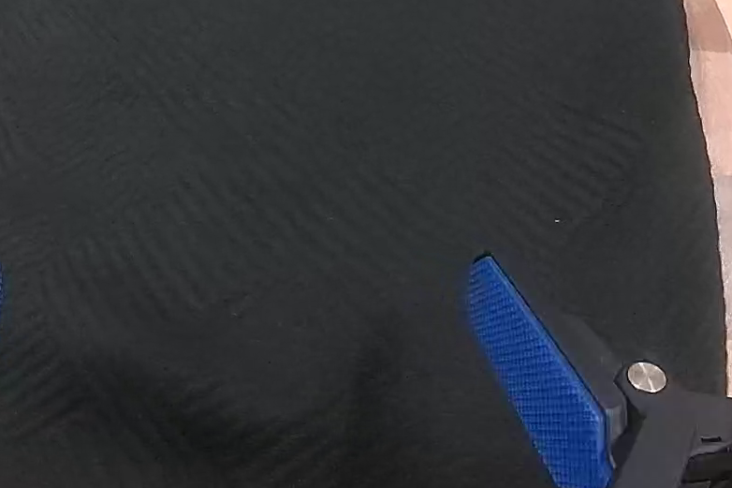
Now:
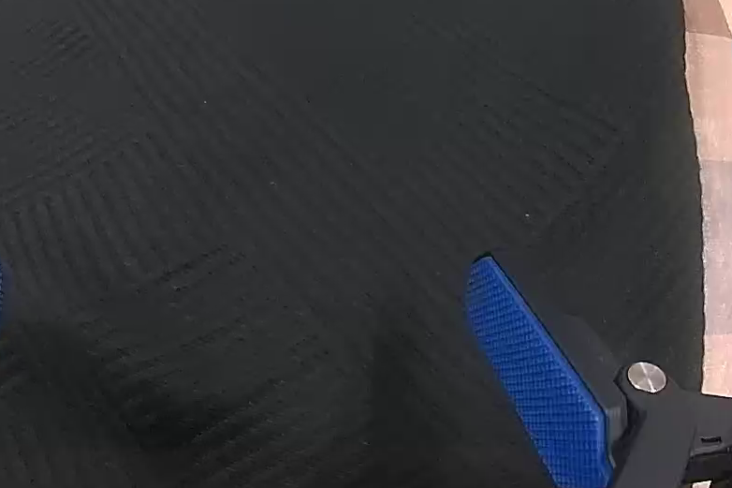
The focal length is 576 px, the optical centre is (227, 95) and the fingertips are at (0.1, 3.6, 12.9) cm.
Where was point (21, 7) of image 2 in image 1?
[35, 41]
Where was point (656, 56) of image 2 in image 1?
[661, 73]
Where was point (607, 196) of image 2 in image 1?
[614, 210]
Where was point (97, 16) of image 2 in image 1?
[111, 50]
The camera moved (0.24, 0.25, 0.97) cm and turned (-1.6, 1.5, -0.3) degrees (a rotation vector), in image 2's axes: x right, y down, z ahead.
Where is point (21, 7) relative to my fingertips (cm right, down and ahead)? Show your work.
In image 1: (35, 41)
Lens distortion: too large to triangulate
Depth ≈ 23.2 cm
Right of the camera ≈ -8.8 cm
Down from the camera ≈ -3.8 cm
Offset = (right, down, depth) − fingertips = (-8.8, -3.8, 23.2) − (0.1, 3.6, 12.9) = (-8.9, -7.4, 10.3) cm
Between the fingers? no
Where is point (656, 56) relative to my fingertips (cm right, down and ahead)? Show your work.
In image 1: (661, 73)
Lens distortion: too large to triangulate
Depth ≈ 16.2 cm
Right of the camera ≈ 15.2 cm
Down from the camera ≈ -1.4 cm
Offset = (right, down, depth) − fingertips = (15.2, -1.4, 16.2) − (0.1, 3.6, 12.9) = (15.1, -5.0, 3.3) cm
Between the fingers? no
